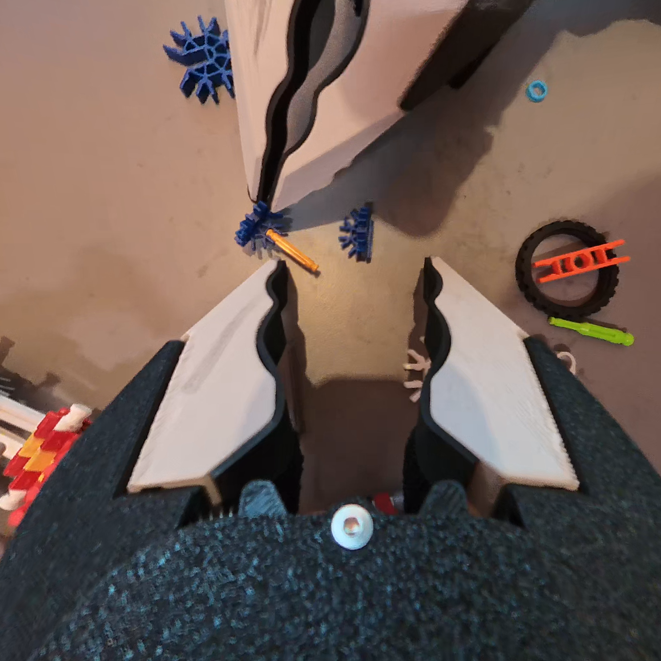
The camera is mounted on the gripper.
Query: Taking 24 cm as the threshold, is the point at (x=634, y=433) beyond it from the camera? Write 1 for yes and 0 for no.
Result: 0
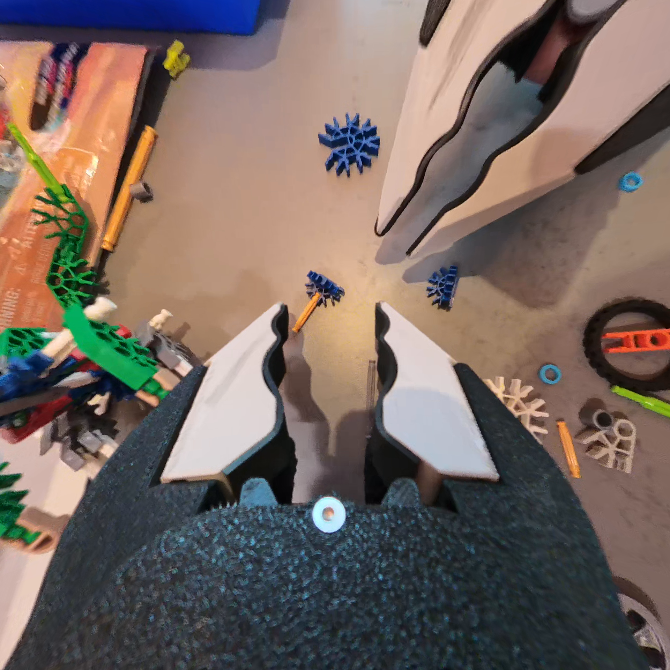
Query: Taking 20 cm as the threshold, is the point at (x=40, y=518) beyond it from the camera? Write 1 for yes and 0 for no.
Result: 0
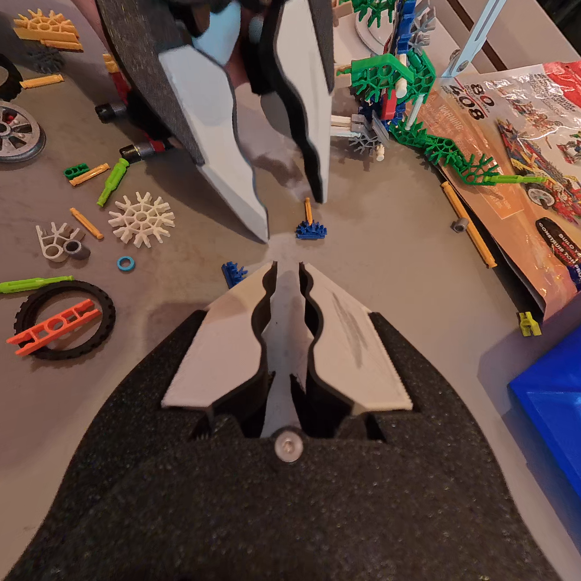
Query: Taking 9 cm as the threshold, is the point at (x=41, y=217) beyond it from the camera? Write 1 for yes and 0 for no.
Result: 1
